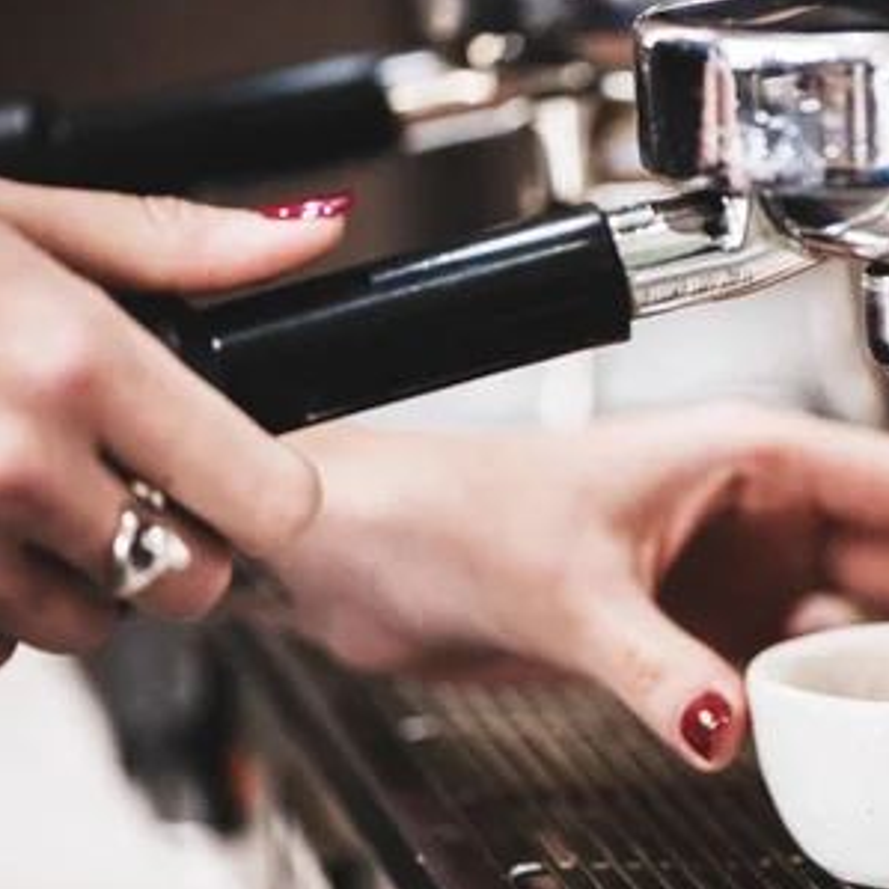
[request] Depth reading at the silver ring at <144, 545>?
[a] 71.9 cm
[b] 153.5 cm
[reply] a
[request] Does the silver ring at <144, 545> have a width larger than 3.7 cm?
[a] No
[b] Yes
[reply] a
